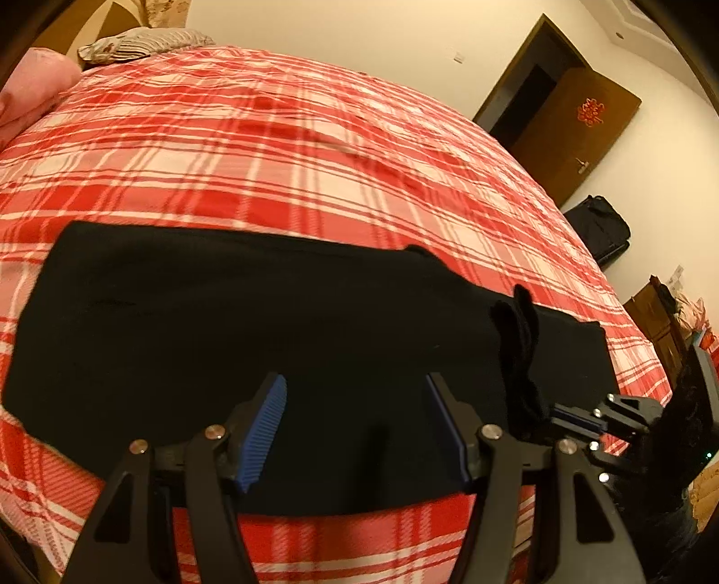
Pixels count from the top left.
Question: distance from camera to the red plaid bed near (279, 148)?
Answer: Approximately 0.253 m.

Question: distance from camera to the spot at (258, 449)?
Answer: Approximately 0.073 m.

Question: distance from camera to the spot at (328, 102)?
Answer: Approximately 0.426 m.

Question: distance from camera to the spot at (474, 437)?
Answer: Approximately 0.070 m.

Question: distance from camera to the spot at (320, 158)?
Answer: Approximately 0.267 m.

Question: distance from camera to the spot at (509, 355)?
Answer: Approximately 0.187 m.

